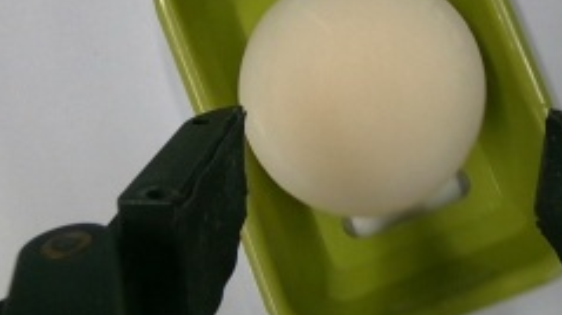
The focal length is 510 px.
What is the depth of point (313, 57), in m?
0.129
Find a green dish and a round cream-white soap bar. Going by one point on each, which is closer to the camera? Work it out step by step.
Green dish: at (356, 292), depth ~ 15.4 cm
Round cream-white soap bar: at (363, 74), depth ~ 12.8 cm
Depths: 12.8 < 15.4
Closer: round cream-white soap bar
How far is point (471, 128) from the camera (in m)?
0.130
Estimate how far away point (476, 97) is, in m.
0.130
